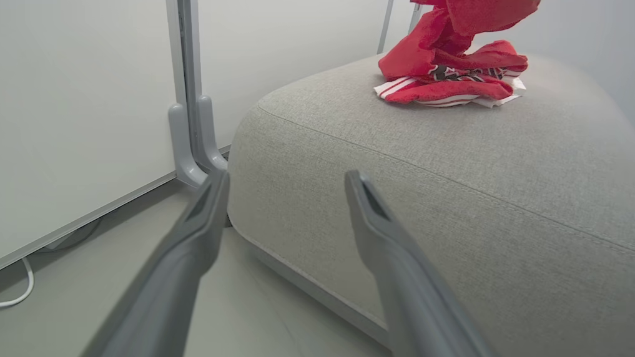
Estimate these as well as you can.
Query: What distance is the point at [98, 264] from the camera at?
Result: About 556 millimeters from the camera.
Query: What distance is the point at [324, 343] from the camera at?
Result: About 500 millimeters from the camera.
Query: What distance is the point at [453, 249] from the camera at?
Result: About 311 millimeters from the camera.
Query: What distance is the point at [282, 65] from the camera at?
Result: About 887 millimeters from the camera.
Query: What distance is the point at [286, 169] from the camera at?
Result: About 393 millimeters from the camera.
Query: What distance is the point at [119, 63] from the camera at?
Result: About 489 millimeters from the camera.
